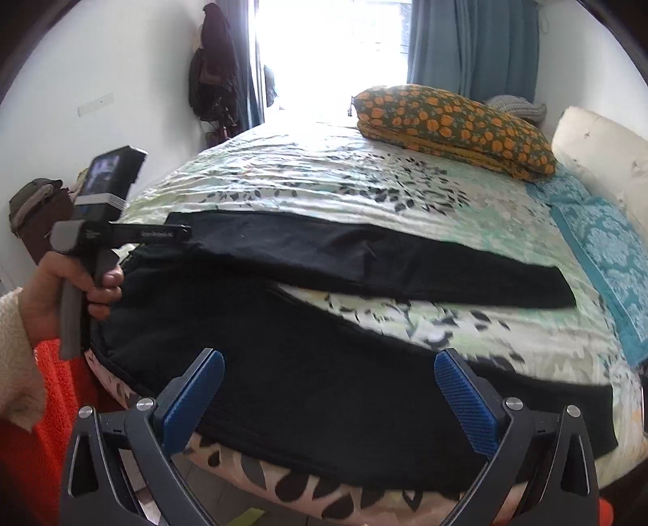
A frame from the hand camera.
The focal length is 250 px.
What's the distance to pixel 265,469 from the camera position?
about 18.9 cm
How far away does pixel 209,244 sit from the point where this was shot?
about 37.1 cm
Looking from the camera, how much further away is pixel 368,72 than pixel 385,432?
about 175.0 cm
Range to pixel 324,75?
about 224.3 cm
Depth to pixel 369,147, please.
about 89.9 cm
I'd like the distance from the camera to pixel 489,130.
about 71.6 cm
